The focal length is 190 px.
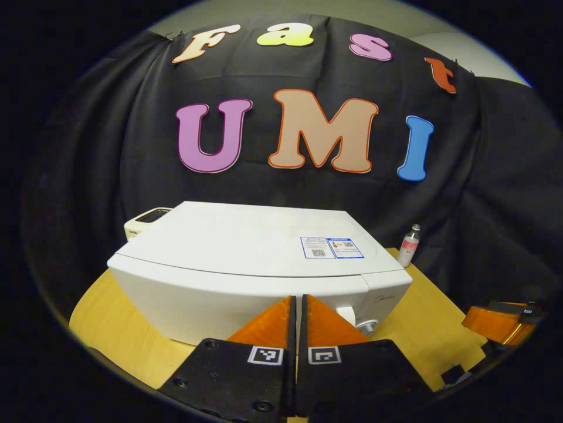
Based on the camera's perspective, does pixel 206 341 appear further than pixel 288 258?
No

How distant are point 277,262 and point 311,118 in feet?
1.660

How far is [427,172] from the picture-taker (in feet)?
1.768

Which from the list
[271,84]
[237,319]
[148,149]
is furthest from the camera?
[148,149]

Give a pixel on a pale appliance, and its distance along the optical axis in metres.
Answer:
[145, 222], 0.448 metres

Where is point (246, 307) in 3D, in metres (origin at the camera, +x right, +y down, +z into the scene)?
(-0.037, 0.105, 0.159)

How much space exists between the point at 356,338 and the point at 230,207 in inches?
13.27

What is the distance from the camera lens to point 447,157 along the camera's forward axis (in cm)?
49.2

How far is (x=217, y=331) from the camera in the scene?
0.174 metres

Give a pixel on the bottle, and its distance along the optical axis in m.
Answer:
(409, 245), 0.487 m

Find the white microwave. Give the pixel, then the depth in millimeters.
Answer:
(253,264), 195 millimeters

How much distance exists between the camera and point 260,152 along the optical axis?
0.574 meters

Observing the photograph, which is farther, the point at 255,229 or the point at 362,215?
the point at 362,215

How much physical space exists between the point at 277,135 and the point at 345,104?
0.832 ft

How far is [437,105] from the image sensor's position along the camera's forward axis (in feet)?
1.418

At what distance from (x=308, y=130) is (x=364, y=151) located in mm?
200

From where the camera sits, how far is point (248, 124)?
54.0 cm

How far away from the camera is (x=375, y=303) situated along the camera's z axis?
6.99 inches

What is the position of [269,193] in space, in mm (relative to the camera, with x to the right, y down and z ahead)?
(-41, -69, 629)

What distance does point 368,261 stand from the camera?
0.692ft
